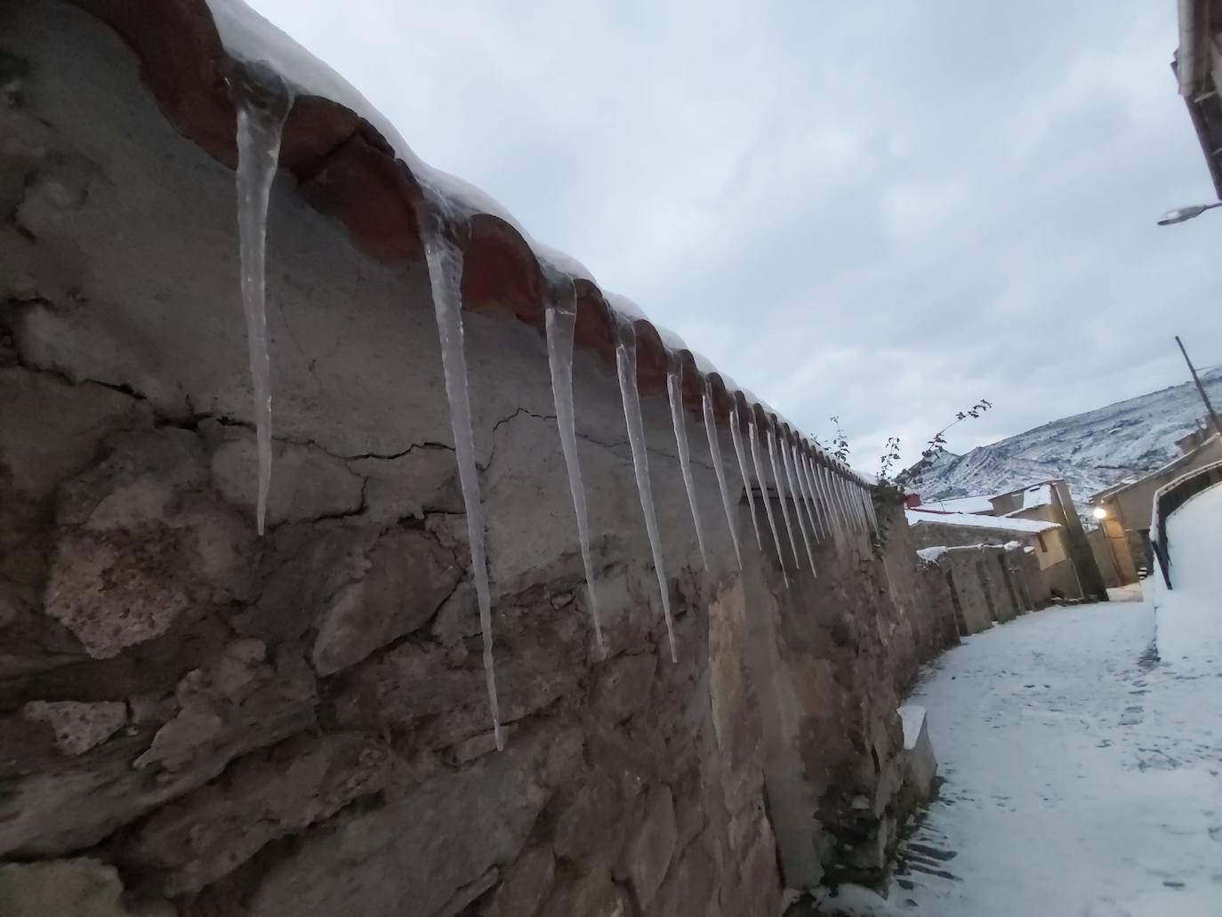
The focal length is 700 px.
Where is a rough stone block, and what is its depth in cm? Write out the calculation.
Position in the image: (78, 721)
Endpoints: (22, 714), (124, 724)
Span in the image = sqrt((124 - 22)**2 + (724 - 714)**2) = 102 px
Physical span ~ 10.1 cm
Depth = focal length * physical span / span in the image = 700 * 10.1 / 102 = 69.3 cm
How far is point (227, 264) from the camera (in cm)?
77.8
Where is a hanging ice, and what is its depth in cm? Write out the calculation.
Position in the image: (461, 422)
Endpoints: (435, 217), (502, 744)
Span in the image = sqrt((502 - 435)**2 + (744 - 217)**2) = 531 px
Physical span ~ 62.3 cm
Depth = focal length * physical span / span in the image = 700 * 62.3 / 531 = 82.1 cm
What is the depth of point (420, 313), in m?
0.890
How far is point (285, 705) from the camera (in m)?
0.761
